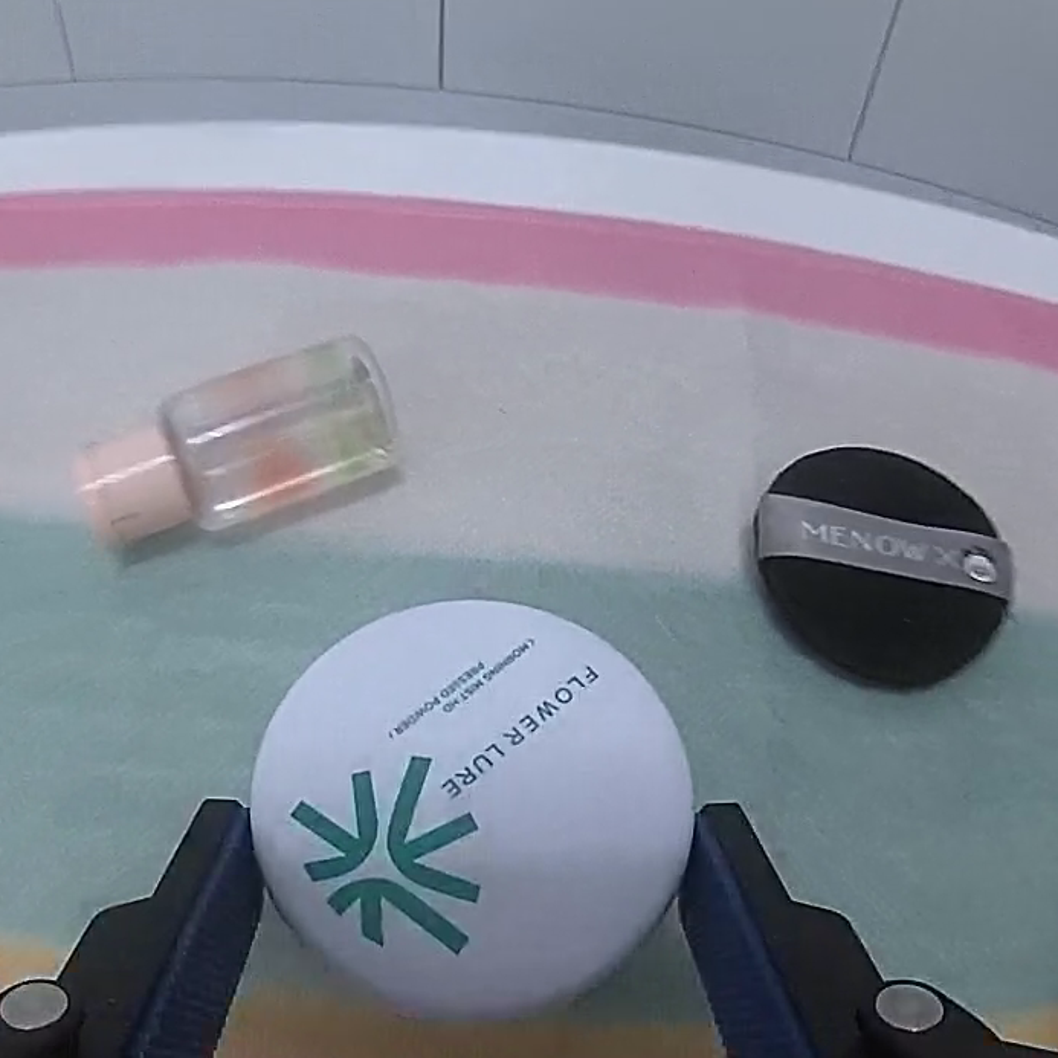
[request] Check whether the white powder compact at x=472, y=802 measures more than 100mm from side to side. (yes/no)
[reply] No
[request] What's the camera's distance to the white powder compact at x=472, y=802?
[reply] About 10.5cm
